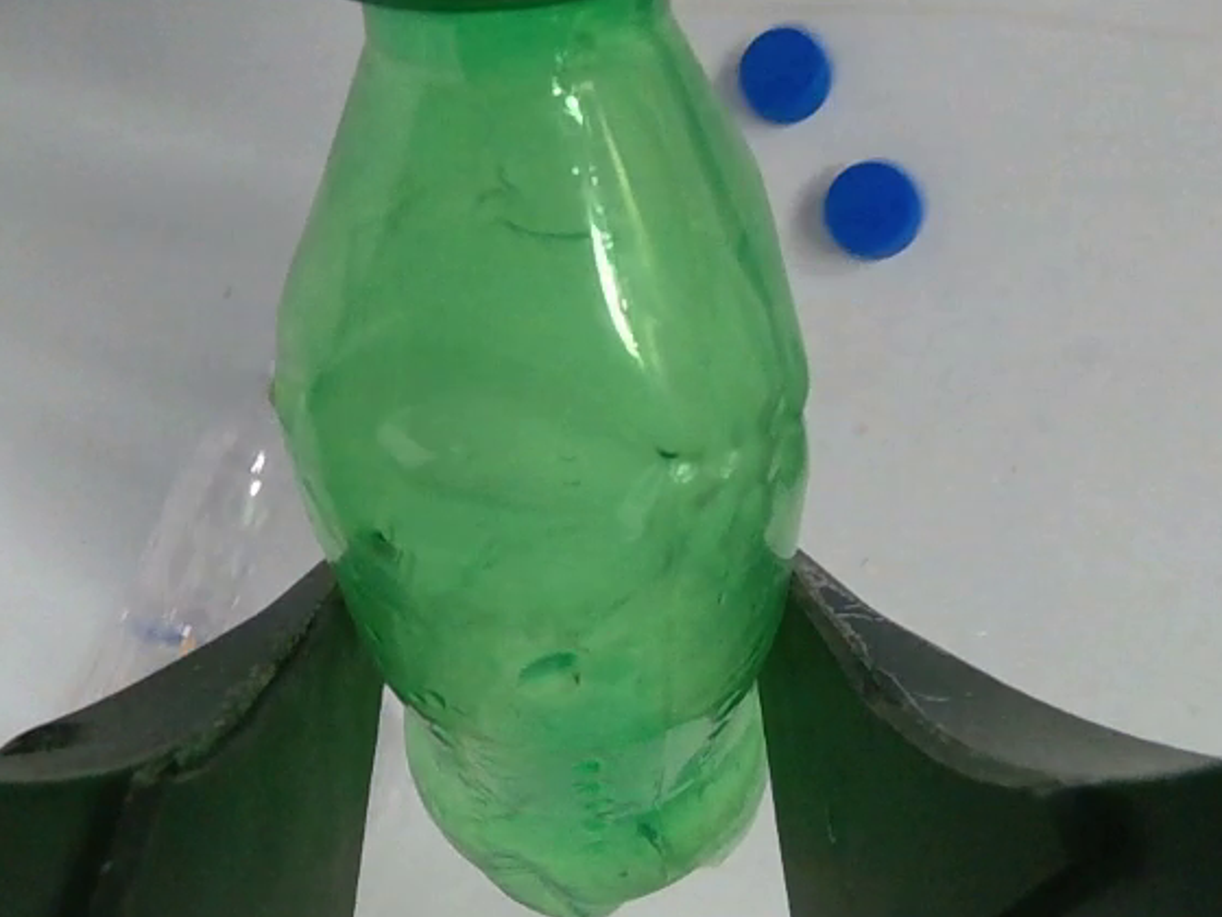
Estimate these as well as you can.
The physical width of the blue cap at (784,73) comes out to 28 millimeters.
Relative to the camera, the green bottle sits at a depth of 80 millimeters.
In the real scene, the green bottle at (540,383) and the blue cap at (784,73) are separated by 266 millimeters, point to point.
